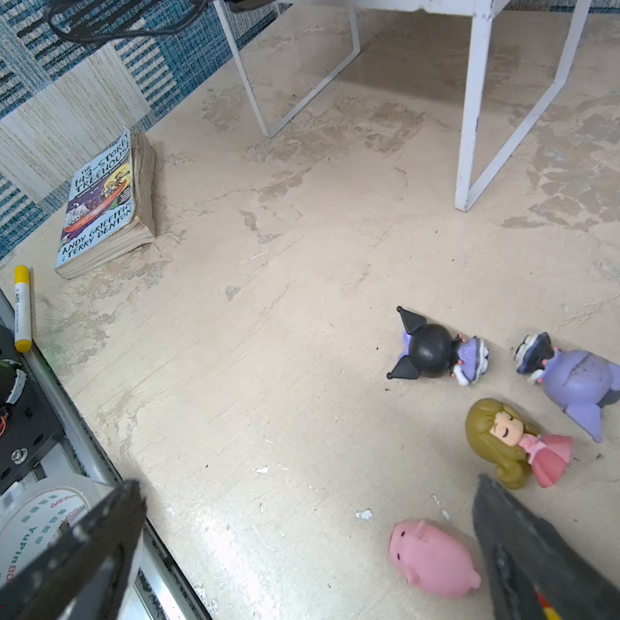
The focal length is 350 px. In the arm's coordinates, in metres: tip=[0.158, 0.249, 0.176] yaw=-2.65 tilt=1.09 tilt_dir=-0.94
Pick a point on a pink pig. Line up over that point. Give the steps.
Pink pig: at (433, 558)
Spot straight below the gripper: (372, 536)
Error right in the image: about 0.035 m
Error up in the image: about -0.011 m
Image right, in the arm's axes = (cos(yaw), sin(yaw)) = (cos(-2.65), sin(-2.65)) = (-0.882, -0.472)
Image up, in the arm's axes = (-sin(yaw), cos(yaw)) = (0.472, -0.882)
Move = error right * image right + error up * image up = 0.035 * (-0.882, -0.472) + (-0.011) * (0.472, -0.882) = (-0.036, -0.007) m
Target = tip + move = (0.158, 0.249) + (-0.036, -0.007) = (0.122, 0.242) m
Length of the move = sqrt((-0.036)^2 + (-0.007)^2) = 0.037 m
Lined up before moving (within 0.02 m)? 0.037 >= 0.02, so no
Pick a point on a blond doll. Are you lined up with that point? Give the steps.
Blond doll: at (511, 439)
Spot straight below the gripper: (372, 536)
Error right in the image: about 0.090 m
Error up in the image: about 0.043 m
Image right, in the arm's axes = (cos(yaw), sin(yaw)) = (cos(-2.65), sin(-2.65)) = (-0.882, -0.472)
Image up, in the arm's axes = (-sin(yaw), cos(yaw)) = (0.472, -0.882)
Move = error right * image right + error up * image up = 0.090 * (-0.882, -0.472) + 0.043 * (0.472, -0.882) = (-0.059, -0.080) m
Target = tip + move = (0.158, 0.249) + (-0.059, -0.080) = (0.099, 0.169) m
Length of the move = sqrt((-0.059)^2 + (-0.080)^2) = 0.099 m
Lined up (within 0.02 m)? 0.099 >= 0.02, so no
